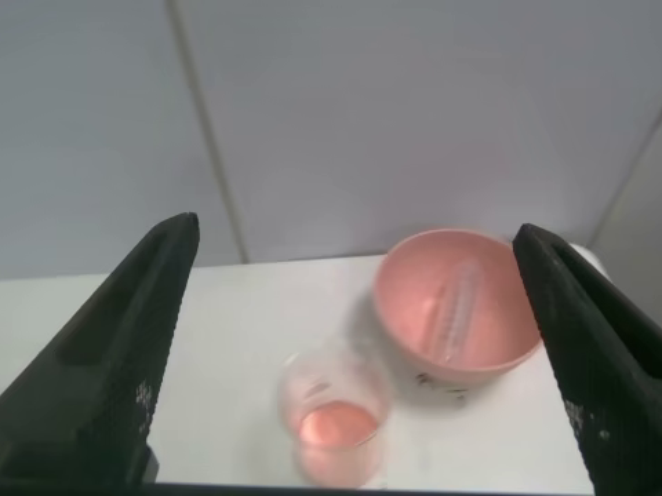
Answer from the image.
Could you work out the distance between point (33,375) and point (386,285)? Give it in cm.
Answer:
roughly 34.8 cm
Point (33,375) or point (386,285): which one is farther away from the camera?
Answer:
point (386,285)
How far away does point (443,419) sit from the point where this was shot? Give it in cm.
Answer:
roughly 37.9 cm
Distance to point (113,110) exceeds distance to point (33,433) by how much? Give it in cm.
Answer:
roughly 29.9 cm
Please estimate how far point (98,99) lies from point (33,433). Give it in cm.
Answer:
roughly 35.6 cm
